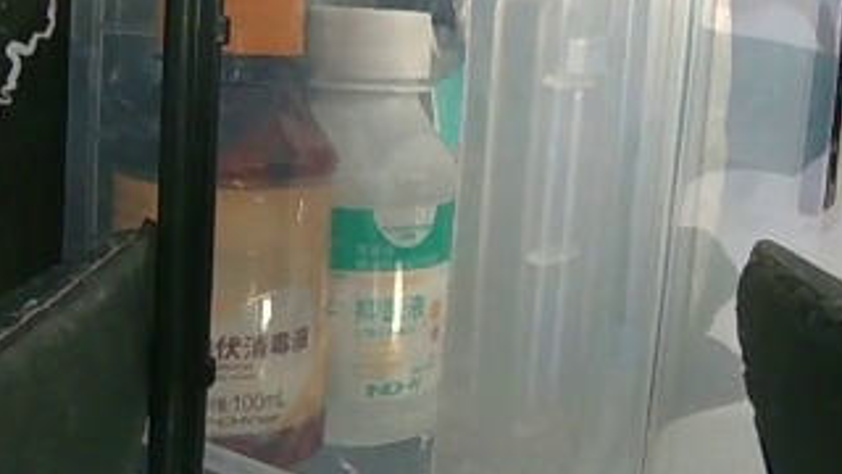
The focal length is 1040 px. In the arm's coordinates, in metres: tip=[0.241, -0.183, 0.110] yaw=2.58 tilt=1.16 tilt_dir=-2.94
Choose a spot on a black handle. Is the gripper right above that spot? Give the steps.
Black handle: at (196, 30)
Spot straight below the gripper: (447, 259)
Gap right in the image ~ -0.024 m
Gap up in the image ~ 0.033 m
Image right, in the arm's axes = (cos(yaw), sin(yaw)) = (cos(2.58), sin(2.58)) = (-0.846, 0.533)
Image up, in the arm's axes = (-sin(yaw), cos(yaw)) = (-0.533, -0.846)
Move = gap right * image right + gap up * image up = -0.024 * (-0.846, 0.533) + 0.033 * (-0.533, -0.846) = (0.003, -0.041) m
New position = tip + move = (0.241, -0.183) + (0.003, -0.041) = (0.244, -0.224) m
Length of the move = sqrt(0.003**2 + (-0.041)**2) = 0.041 m
Lined up (within 0.02 m)? 0.041 >= 0.02, so no
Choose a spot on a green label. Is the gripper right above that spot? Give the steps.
Green label: at (393, 238)
Spot straight below the gripper: (447, 259)
Gap right in the image ~ 0.035 m, ignoring height (the point only appears left of the landing spot because of the viewpoint)
Gap up in the image ~ -0.011 m, ignoring height (the point only appears above the landing spot because of the viewpoint)
Image right, in the arm's axes = (cos(yaw), sin(yaw)) = (cos(2.58), sin(2.58)) = (-0.846, 0.533)
Image up, in the arm's axes = (-sin(yaw), cos(yaw)) = (-0.533, -0.846)
Move = gap right * image right + gap up * image up = 0.035 * (-0.846, 0.533) + (-0.011) * (-0.533, -0.846) = (-0.024, 0.028) m
New position = tip + move = (0.241, -0.183) + (-0.024, 0.028) = (0.217, -0.155) m
Length of the move = sqrt((-0.024)**2 + 0.028**2) = 0.037 m
Lined up (within 0.02 m)? 0.037 >= 0.02, so no
